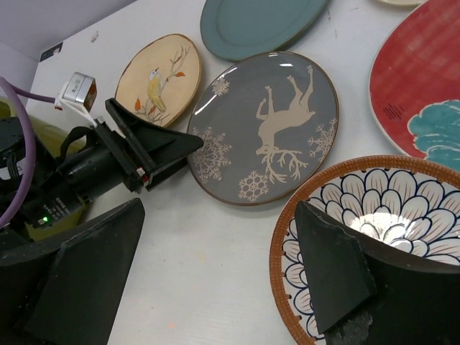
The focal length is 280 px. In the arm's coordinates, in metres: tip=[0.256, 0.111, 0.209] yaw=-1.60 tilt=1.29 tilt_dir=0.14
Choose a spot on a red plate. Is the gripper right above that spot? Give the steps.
Red plate: pixel (414, 84)
Where the gripper would land: (312, 245)
Offset right in the picture ≈ 0.123 m
Offset up in the picture ≈ 0.157 m
Picture right, in the arm's axes = (cos(yaw), sin(yaw)) = (cos(-1.60), sin(-1.60)) = (-0.029, -1.000)
Picture up, in the arm's axes = (-sin(yaw), cos(yaw)) = (1.000, -0.029)
Move = offset right × picture right + offset up × picture up = 0.123 × (-0.029, -1.000) + 0.157 × (1.000, -0.029) = (0.153, -0.128) m
Target = tip + move = (0.256, 0.111) + (0.153, -0.128) = (0.409, -0.017) m
Length of the move = √(0.153² + (-0.128)²) = 0.199 m
Lined up (within 0.02 m)? 0.199 ≥ 0.02, so no
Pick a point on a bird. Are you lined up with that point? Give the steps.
Bird: pixel (155, 82)
Where the gripper would land: (312, 245)
Offset right in the picture ≈ -0.250 m
Offset up in the picture ≈ 0.299 m
Picture right, in the arm's axes = (cos(yaw), sin(yaw)) = (cos(-1.60), sin(-1.60)) = (-0.029, -1.000)
Picture up, in the arm's axes = (-sin(yaw), cos(yaw)) = (1.000, -0.029)
Move = offset right × picture right + offset up × picture up = -0.250 × (-0.029, -1.000) + 0.299 × (1.000, -0.029) = (0.306, 0.241) m
Target = tip + move = (0.256, 0.111) + (0.306, 0.241) = (0.562, 0.352) m
Length of the move = √(0.306² + 0.241²) = 0.390 m
Lined up (within 0.02 m)? 0.390 ≥ 0.02, so no
